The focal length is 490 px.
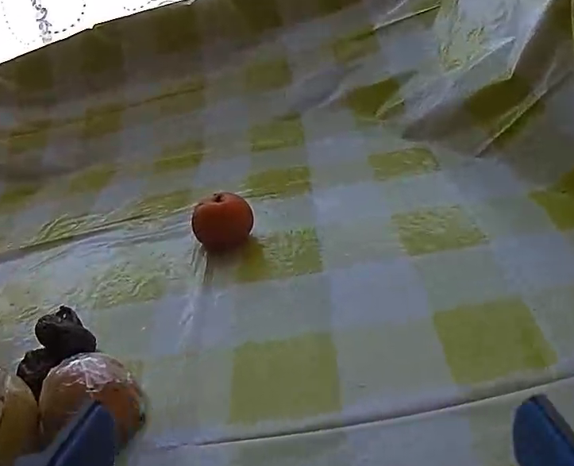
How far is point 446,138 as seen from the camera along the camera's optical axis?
1.429ft

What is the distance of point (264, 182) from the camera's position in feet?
1.475

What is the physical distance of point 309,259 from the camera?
0.336 m

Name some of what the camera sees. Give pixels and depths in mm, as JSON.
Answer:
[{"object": "lone orange", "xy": [224, 219], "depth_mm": 351}]

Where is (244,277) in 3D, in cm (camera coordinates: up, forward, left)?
(-3.0, 33.2, 2.9)

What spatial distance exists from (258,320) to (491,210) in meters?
0.190

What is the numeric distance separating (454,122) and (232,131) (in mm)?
254

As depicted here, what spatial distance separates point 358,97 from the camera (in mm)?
528

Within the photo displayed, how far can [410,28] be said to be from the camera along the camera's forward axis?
1.759 ft

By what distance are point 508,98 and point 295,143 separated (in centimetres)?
22.4

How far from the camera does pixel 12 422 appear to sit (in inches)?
8.20

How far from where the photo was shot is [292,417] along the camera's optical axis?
228mm

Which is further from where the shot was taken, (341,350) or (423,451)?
(341,350)

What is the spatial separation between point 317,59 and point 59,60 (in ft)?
1.225

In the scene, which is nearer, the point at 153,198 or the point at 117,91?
the point at 153,198

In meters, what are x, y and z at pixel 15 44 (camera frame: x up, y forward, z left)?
(0.302, 0.647, 0.430)

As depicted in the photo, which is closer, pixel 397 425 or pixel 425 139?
pixel 397 425

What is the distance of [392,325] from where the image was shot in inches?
10.49
